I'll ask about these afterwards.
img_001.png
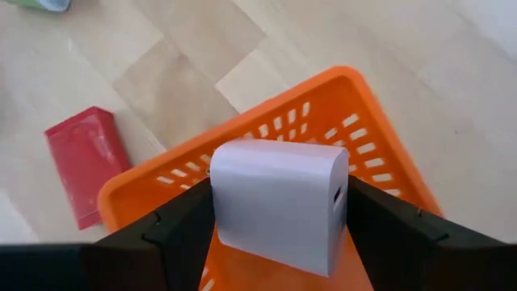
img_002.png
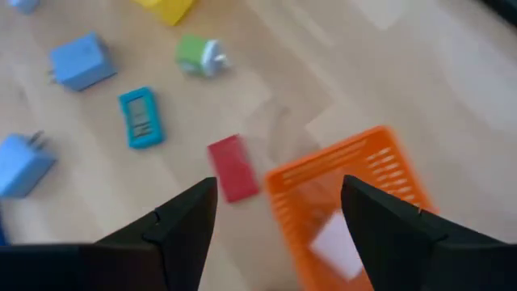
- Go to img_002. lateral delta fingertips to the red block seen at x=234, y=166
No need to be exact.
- Left by 3 cm
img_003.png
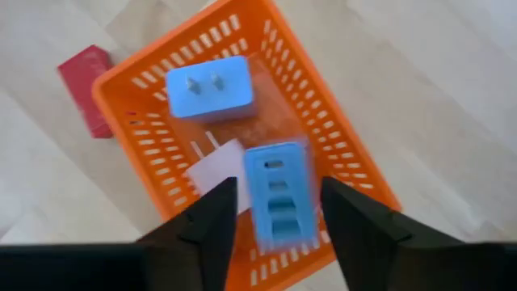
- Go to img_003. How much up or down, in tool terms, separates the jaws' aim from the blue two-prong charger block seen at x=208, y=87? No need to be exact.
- Up by 3 cm
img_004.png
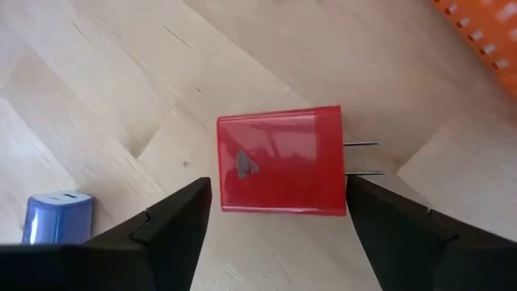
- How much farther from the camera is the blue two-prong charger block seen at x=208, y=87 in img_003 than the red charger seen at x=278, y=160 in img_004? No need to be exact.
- 3 cm
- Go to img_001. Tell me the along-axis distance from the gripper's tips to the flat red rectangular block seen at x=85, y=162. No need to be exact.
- 4 cm
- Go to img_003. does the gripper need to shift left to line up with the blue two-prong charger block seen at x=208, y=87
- Yes
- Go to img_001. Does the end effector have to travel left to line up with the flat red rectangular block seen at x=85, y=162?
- Yes
